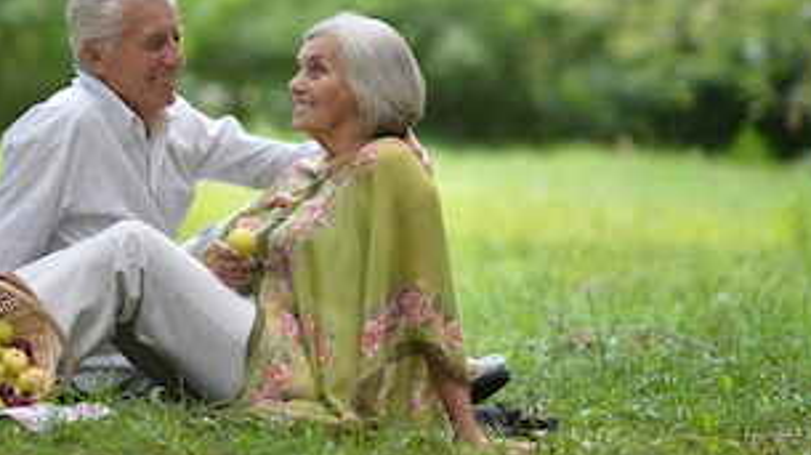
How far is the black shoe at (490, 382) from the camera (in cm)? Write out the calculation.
Edge pixels: (487, 355), (487, 400)
Actual size across the view ~ 13.8 cm
Size in pixels = 400 - 355 = 45 px
Focal length ~ 2040 px
Depth = focal length * actual size / size in pixels = 2040 * 13.8 / 45 = 625.6 cm
